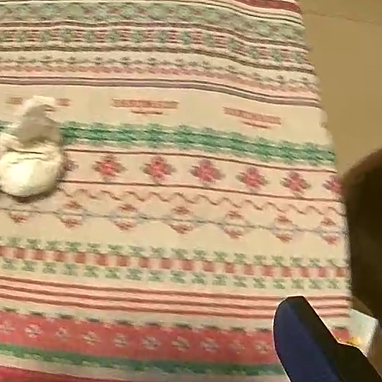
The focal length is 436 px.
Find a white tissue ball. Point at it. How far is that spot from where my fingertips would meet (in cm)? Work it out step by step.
Where the fingertips would meet: pixel (130, 308), depth: about 12.9 cm
White tissue ball: pixel (30, 153), depth: about 23.4 cm
Forward = object depth - fingertip depth = 23.4 - 12.9 = 10.5 cm
Right of the fingertips: about -5.4 cm
Down from the fingertips: about -5.5 cm
Distance = sqrt(forward^2 + right^2 + down^2) = sqrt(10.5^2 + (-5.4)^2 + (-5.5)^2) = 13.0 cm
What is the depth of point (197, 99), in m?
0.277
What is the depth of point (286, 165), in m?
0.259
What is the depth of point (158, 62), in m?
0.293
